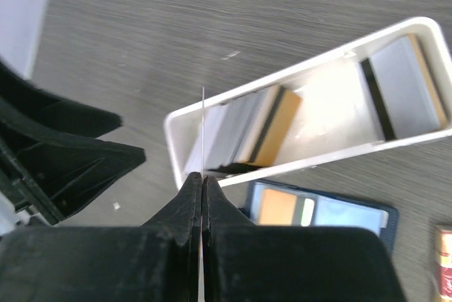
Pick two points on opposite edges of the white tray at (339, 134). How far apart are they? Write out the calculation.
True size ≈ 9.9 cm
Edges: (322, 54), (347, 157)
Size in the image = sqrt((347 - 322)^2 + (157 - 54)^2) = 106 px
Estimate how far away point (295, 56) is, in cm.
32.5
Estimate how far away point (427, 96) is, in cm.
23.3
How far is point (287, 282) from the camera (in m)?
0.031
